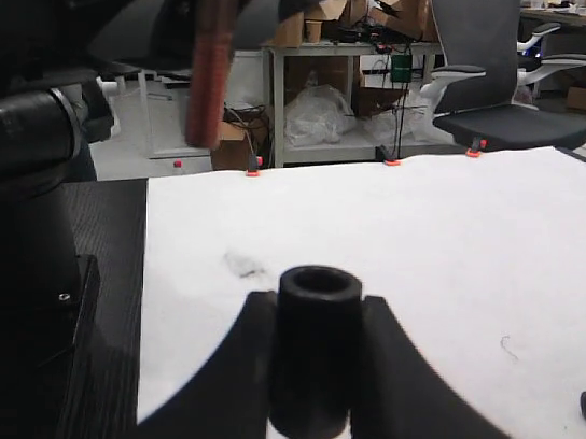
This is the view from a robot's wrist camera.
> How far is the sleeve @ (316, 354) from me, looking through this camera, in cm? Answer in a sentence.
The depth of the sleeve @ (316, 354) is 11.1 cm.
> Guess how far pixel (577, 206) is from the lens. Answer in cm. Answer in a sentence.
Pixel (577, 206) lies at roughly 59.4 cm from the camera.
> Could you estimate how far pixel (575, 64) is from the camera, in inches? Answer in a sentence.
The distance from the camera to pixel (575, 64) is 79.7 in.
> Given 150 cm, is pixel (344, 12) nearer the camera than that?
No.
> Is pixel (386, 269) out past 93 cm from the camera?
No.
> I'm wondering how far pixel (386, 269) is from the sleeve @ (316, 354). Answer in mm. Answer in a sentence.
Measured point to point, the sleeve @ (316, 354) and pixel (386, 269) are 373 mm apart.
